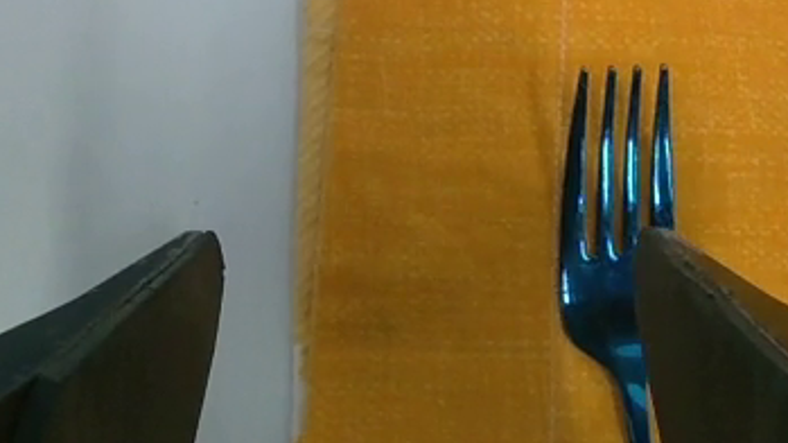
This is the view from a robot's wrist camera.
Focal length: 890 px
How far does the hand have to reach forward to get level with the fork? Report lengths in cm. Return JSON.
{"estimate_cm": 1.3}
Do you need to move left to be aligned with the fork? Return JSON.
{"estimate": false}
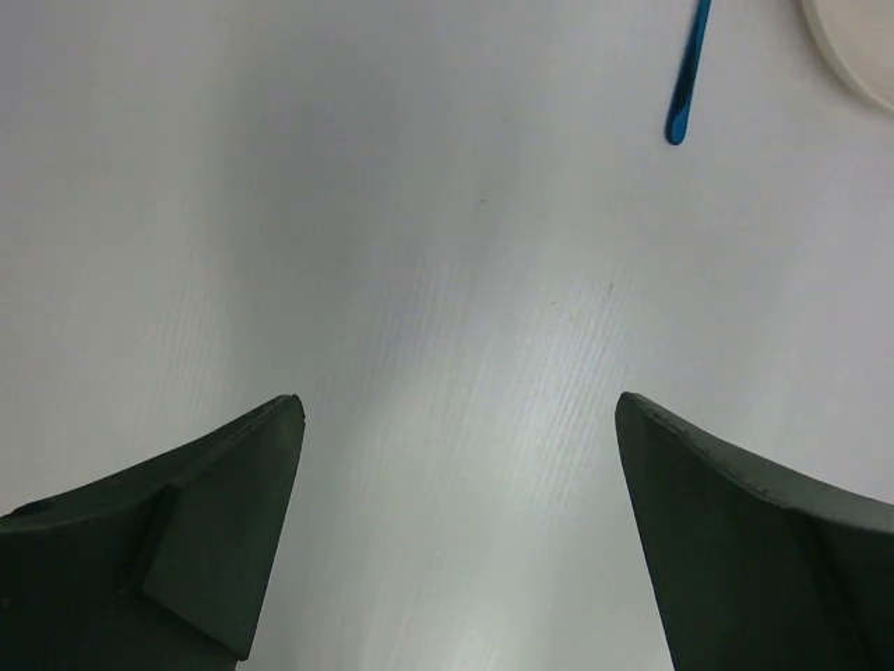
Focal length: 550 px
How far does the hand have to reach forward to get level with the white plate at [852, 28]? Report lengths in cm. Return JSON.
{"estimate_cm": 22.6}
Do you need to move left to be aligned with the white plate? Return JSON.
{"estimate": false}
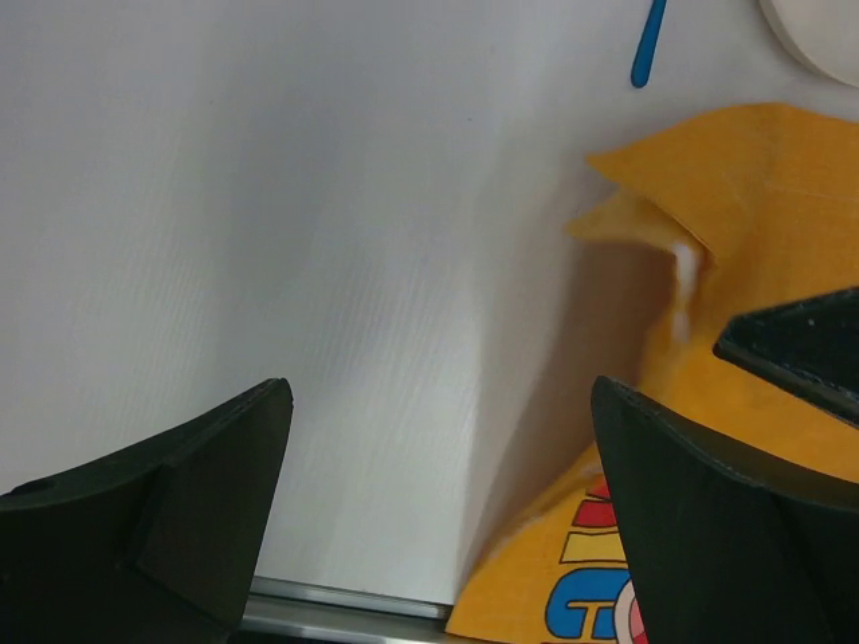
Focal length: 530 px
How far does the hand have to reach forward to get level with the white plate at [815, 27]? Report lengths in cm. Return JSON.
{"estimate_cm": 27.0}
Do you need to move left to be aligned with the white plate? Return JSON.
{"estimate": false}
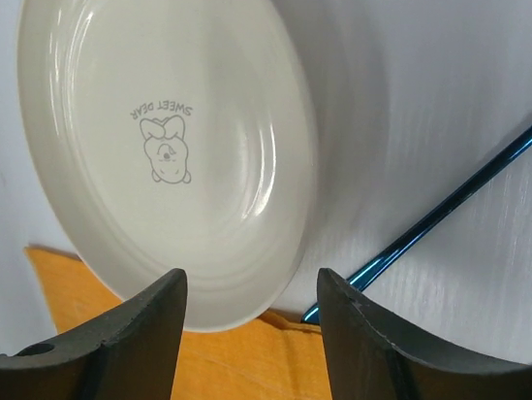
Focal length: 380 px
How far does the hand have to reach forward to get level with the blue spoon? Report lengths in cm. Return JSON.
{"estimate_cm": 0.8}
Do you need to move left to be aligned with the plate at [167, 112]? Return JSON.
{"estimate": true}
